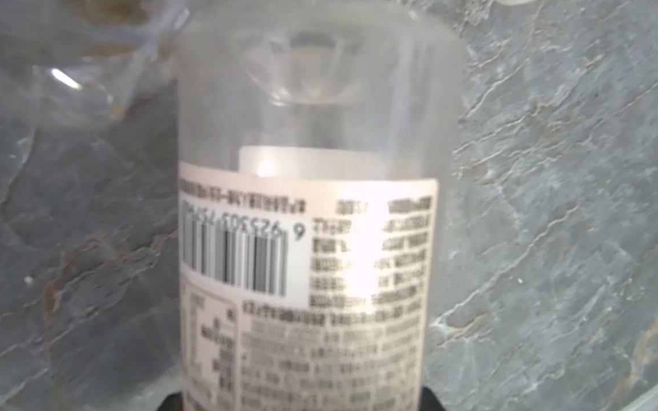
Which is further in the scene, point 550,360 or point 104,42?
point 550,360

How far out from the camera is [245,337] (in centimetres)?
6.4

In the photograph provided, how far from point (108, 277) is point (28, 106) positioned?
0.046 meters

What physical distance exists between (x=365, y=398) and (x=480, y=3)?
4.65 inches

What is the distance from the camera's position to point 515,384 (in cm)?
16.8

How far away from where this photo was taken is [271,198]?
0.197 feet

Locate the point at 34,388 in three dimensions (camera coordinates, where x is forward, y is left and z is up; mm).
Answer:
(102, 84, -49)

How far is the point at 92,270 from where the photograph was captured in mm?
102

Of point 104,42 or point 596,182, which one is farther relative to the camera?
point 596,182

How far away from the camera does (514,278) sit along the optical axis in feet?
0.515

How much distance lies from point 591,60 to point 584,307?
3.64 inches

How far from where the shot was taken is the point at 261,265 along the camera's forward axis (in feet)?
0.202

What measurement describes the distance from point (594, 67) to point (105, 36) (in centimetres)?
16.4

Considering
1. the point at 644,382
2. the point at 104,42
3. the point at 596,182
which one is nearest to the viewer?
the point at 104,42

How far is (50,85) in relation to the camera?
0.090 m

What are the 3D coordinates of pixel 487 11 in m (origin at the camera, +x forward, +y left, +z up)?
(0.131, -0.050, 0.059)

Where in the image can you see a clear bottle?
(89, 7)

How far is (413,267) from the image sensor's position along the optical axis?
0.228ft
